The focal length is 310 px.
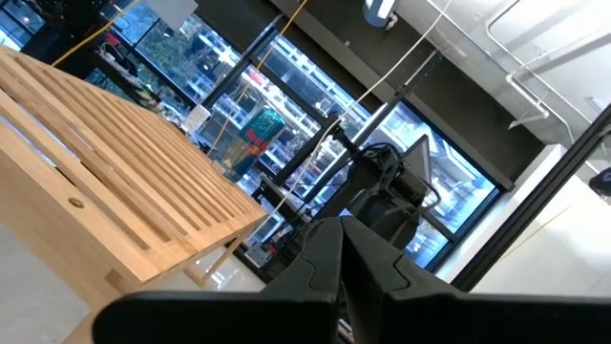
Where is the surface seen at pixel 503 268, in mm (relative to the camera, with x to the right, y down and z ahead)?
(2251, 1063, 3529)

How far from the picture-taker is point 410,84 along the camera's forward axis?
11.627 ft

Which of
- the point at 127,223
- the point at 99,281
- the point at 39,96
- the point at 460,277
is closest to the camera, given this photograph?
the point at 99,281

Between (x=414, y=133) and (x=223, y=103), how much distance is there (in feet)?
7.286

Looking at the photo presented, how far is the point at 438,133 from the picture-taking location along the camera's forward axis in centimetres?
360.5

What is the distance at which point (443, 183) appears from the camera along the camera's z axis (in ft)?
11.832

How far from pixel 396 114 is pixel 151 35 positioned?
2890 millimetres

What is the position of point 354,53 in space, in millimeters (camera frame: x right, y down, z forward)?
(520, -1363, 3457)

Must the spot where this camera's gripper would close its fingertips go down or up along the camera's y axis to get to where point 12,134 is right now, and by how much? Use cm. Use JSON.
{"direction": "up", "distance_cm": 4.2}

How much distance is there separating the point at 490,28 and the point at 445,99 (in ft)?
2.837

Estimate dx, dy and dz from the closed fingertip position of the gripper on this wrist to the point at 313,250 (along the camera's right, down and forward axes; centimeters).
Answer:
(-0.9, 0.0, -3.3)

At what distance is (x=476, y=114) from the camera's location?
3561 millimetres

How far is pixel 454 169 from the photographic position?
3.610 metres

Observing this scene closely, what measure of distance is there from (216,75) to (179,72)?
15.85 inches

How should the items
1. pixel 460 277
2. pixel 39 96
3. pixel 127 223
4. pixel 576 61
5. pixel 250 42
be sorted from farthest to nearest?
pixel 250 42 > pixel 576 61 > pixel 460 277 > pixel 39 96 > pixel 127 223

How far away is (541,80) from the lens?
2955 millimetres

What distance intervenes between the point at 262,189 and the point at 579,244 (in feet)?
13.395

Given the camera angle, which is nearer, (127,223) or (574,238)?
(127,223)

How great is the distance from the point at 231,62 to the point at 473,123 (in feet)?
9.319

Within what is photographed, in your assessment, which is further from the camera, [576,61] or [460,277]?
[576,61]

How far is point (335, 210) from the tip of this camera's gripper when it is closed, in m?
0.669

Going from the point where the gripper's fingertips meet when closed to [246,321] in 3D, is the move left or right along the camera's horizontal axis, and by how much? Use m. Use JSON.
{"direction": "left", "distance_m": 0.017}

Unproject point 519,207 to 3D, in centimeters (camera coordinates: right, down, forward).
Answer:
(50.6, 7.7, 73.2)

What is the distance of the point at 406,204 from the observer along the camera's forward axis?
1.621ft

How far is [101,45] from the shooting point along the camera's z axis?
218.6 centimetres

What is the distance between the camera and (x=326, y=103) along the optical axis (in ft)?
11.437
